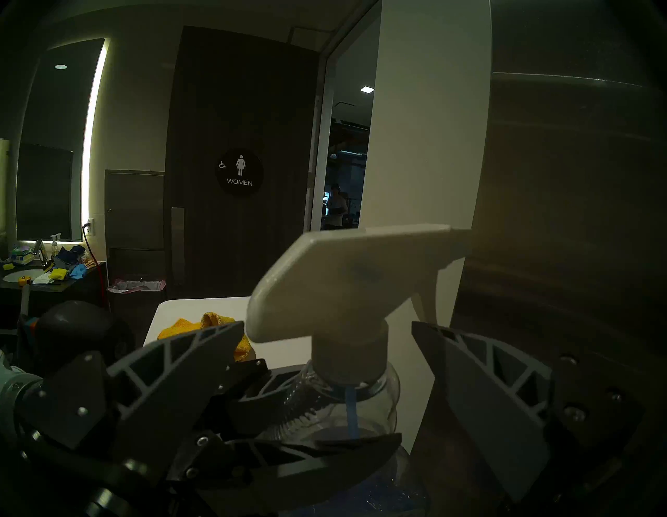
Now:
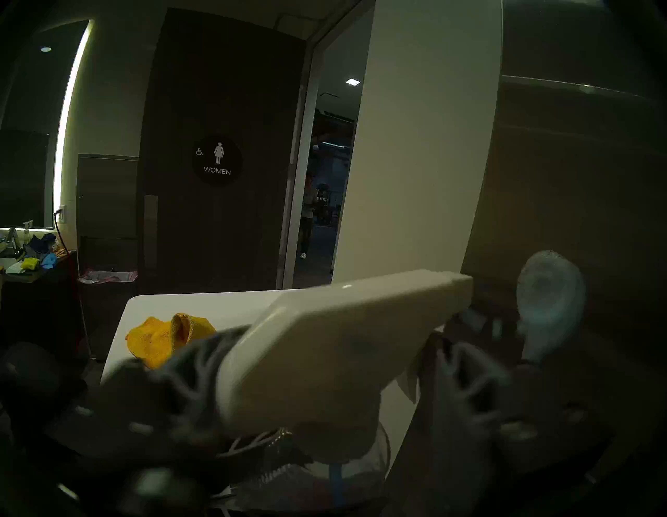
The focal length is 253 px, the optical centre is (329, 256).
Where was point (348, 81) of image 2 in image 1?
[363, 89]
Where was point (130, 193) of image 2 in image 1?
[157, 206]
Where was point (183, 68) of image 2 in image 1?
[203, 85]
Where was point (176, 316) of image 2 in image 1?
[206, 315]
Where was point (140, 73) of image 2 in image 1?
[161, 91]
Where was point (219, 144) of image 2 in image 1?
[240, 157]
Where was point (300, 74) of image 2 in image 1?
[315, 85]
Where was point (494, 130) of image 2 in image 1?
[489, 127]
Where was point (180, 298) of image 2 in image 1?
[207, 301]
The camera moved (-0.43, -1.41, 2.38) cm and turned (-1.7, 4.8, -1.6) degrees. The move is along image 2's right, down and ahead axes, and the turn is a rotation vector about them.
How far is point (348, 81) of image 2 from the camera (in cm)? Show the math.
In image 1: (363, 89)
Lens distortion: too large to triangulate
Estimated depth ~ 267.9 cm
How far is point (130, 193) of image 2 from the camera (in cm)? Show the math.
In image 1: (157, 206)
Lens distortion: too large to triangulate
Estimated depth ~ 147.4 cm
